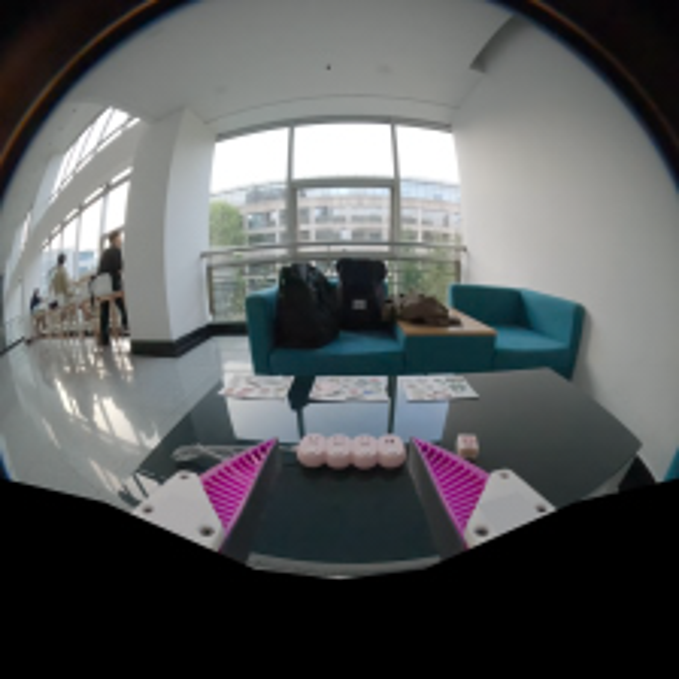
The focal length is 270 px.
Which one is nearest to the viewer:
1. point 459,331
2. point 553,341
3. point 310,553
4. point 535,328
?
point 310,553

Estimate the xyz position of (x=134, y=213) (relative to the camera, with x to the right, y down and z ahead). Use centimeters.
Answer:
(-241.2, -146.8, 209.8)

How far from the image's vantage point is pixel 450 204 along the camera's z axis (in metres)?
2.83

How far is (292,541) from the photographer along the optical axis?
0.924 feet

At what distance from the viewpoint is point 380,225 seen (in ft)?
10.01

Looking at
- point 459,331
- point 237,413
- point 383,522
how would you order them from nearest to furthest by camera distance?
point 383,522 → point 237,413 → point 459,331

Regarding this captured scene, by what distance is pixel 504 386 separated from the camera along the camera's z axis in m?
0.71

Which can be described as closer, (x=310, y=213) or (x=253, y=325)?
(x=253, y=325)

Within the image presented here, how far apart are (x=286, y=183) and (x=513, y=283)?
2.85m

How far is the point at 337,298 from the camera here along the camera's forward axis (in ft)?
5.16

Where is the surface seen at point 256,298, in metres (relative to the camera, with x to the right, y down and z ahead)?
(-0.371, -0.177, 1.124)

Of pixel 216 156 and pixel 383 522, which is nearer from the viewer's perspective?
pixel 383 522

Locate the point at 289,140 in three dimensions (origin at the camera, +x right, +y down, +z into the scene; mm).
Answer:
(-672, -2621, 2734)

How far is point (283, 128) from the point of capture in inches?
105.52

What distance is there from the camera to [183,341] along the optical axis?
2.59 meters

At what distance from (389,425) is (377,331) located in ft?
3.09

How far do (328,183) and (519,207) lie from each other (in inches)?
89.42

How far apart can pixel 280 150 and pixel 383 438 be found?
3666 mm

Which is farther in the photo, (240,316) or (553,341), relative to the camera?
(240,316)

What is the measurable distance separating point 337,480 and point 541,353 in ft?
4.21

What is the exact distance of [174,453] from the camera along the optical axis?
419 mm

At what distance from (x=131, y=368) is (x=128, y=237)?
1.54 metres

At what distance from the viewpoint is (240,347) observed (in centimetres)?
276.9
